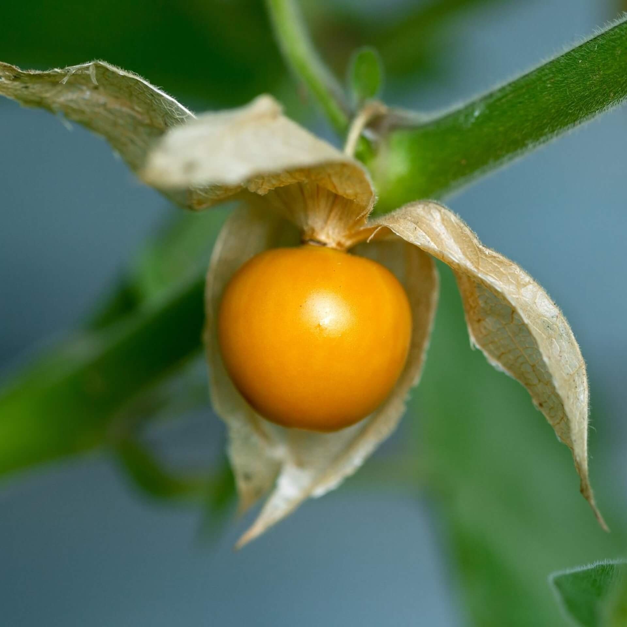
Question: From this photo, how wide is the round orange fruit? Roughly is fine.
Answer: around 2cm

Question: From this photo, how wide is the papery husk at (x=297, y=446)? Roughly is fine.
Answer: around 2cm

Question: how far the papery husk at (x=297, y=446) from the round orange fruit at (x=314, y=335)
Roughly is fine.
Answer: around 2cm

